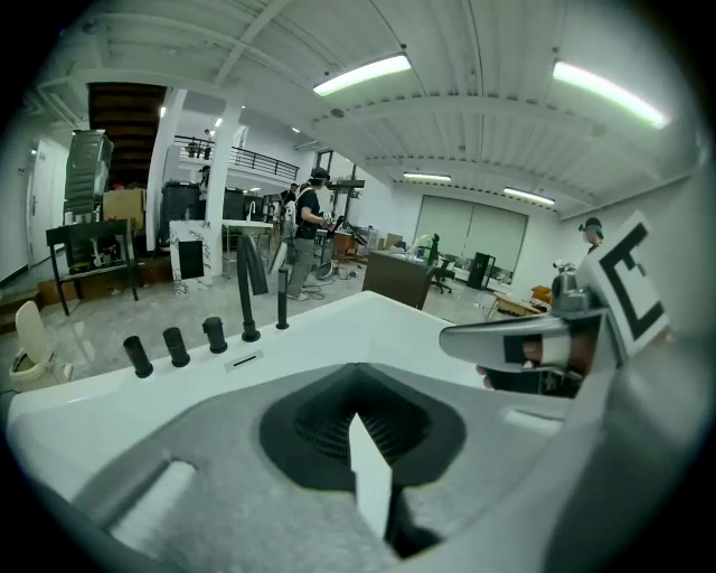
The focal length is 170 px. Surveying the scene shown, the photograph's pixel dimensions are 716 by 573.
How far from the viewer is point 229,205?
2.166 m

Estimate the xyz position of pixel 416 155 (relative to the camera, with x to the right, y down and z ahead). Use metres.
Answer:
(1.358, -2.854, 3.162)

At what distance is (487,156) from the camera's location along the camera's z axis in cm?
226.3

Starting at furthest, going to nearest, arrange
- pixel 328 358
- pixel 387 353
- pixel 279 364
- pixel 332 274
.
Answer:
pixel 332 274
pixel 387 353
pixel 328 358
pixel 279 364

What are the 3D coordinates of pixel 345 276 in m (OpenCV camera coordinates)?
(-0.217, -0.082, 3.186)

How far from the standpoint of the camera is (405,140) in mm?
2694

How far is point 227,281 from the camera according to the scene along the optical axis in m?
1.963

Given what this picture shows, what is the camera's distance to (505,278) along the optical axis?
4151 millimetres

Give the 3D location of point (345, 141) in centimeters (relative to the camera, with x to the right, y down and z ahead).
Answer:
(-25.4, -313.5, 313.6)

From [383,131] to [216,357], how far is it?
3.846 metres

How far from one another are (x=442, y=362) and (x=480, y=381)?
0.627ft

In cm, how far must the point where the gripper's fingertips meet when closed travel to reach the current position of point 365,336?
82.0

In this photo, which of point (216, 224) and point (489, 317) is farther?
point (489, 317)

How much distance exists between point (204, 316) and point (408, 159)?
479.2 cm

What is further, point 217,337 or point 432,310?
point 432,310

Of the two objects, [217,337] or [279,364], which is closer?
[217,337]

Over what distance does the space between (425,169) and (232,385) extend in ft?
16.542

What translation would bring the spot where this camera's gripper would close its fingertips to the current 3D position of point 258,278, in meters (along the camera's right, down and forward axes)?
(-0.156, -0.058, 0.125)

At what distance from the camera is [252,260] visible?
23.7 centimetres

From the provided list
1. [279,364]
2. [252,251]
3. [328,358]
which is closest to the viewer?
[252,251]

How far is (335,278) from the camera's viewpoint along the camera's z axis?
9.772 ft

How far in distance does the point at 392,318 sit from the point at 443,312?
1.872 meters

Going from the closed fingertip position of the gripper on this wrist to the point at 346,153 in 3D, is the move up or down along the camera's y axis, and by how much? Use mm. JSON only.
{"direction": "up", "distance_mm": 3087}

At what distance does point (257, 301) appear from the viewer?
1710 millimetres

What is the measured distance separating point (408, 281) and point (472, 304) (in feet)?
8.498

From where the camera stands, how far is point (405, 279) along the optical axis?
3.878 feet

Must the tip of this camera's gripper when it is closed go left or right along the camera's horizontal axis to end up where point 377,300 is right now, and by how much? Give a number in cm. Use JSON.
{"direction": "right", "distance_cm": 10.7}
